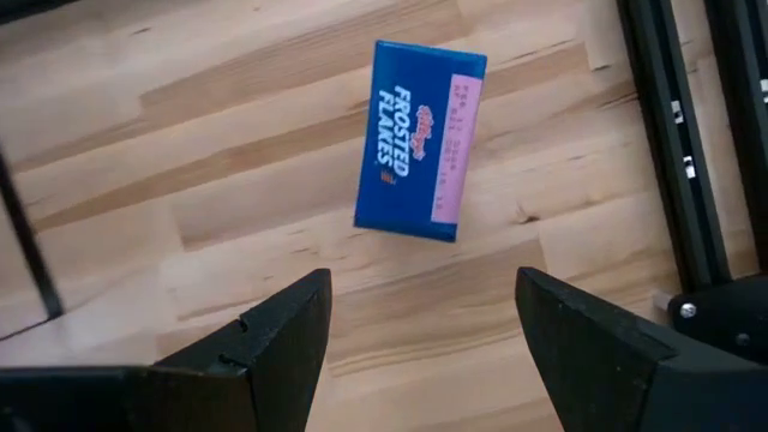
A grasp on the blue cereal box requires a jaw opening of about 3.9 cm.
In real life, the blue cereal box is about 6.9 cm long.
